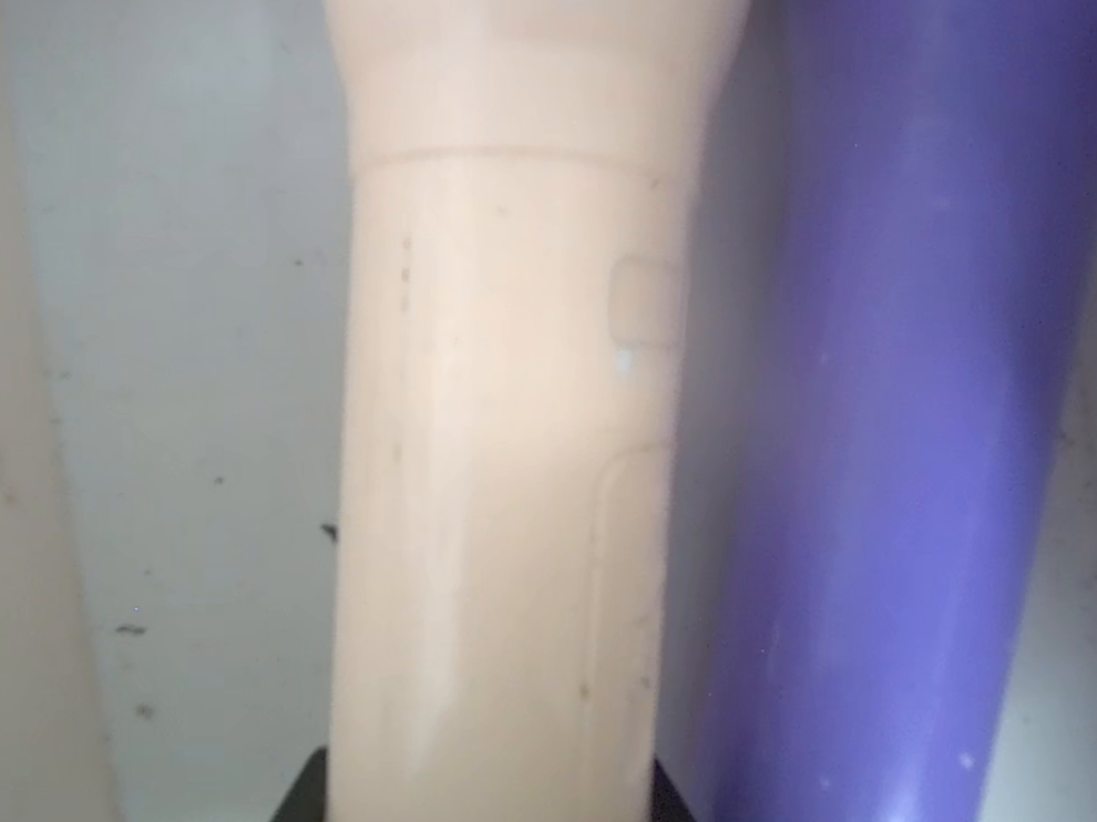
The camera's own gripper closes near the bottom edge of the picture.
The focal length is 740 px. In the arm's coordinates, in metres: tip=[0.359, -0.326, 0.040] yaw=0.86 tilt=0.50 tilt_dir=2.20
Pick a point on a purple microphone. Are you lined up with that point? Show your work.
Purple microphone: at (929, 409)
Going straight down, the gripper lands at: (486, 788)
Offset right in the picture ≈ 0.047 m
Offset up in the picture ≈ 0.046 m
Picture right, in the arm's axes = (cos(yaw), sin(yaw)) = (cos(0.86), sin(0.86)) = (0.652, 0.758)
Picture up, in the arm's axes = (-sin(yaw), cos(yaw)) = (-0.758, 0.652)
Move = offset right × picture right + offset up × picture up = 0.047 × (0.652, 0.758) + 0.046 × (-0.758, 0.652) = (-0.004, 0.066) m
Target = tip + move = (0.359, -0.326) + (-0.004, 0.066) = (0.355, -0.260) m
Length of the move = √((-0.004)² + 0.066²) = 0.066 m
Lined up (within 0.02 m)? 0.066 ≥ 0.02, so no
